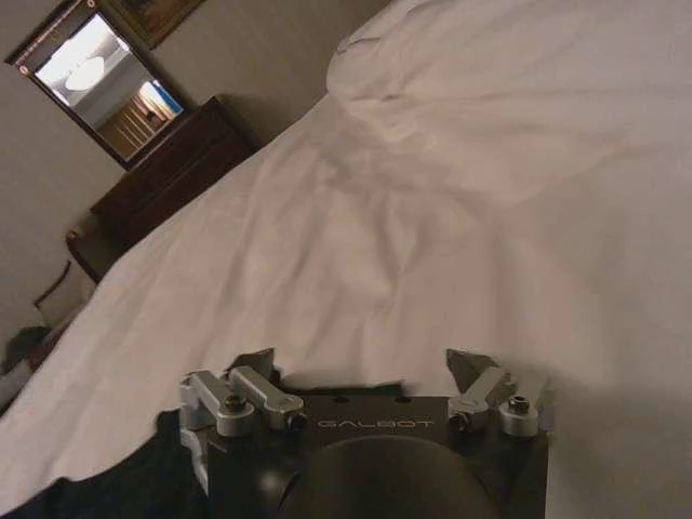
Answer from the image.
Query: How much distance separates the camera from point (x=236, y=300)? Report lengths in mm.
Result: 500
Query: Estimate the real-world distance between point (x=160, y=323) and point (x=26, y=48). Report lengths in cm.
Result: 307.2
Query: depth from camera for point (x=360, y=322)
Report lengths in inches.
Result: 12.6
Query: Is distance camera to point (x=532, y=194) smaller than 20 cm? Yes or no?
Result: No.
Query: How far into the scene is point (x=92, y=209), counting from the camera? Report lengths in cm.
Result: 278.4
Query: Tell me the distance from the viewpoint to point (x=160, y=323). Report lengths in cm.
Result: 63.4
